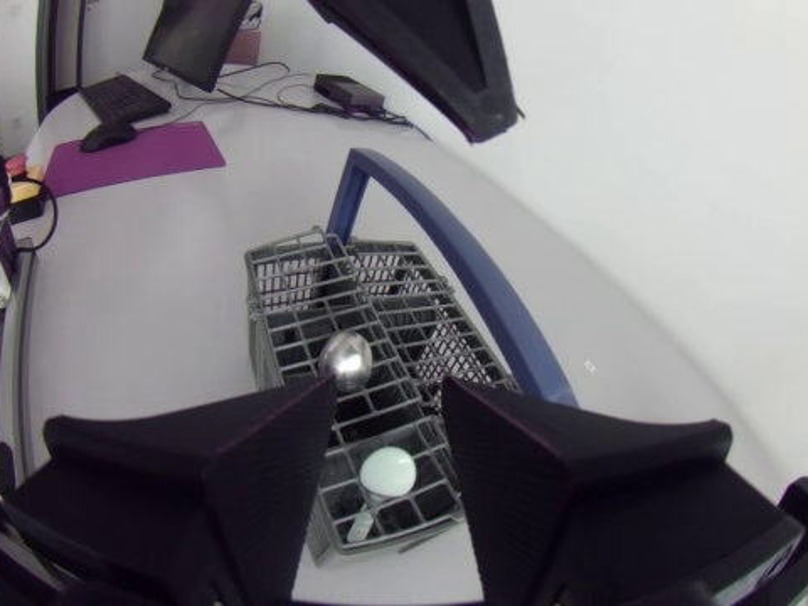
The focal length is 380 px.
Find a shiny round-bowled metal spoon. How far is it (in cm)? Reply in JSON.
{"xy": [347, 357], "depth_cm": 19.8}
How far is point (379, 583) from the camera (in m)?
0.217
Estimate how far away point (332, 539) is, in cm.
14.3
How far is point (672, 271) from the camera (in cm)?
57.3
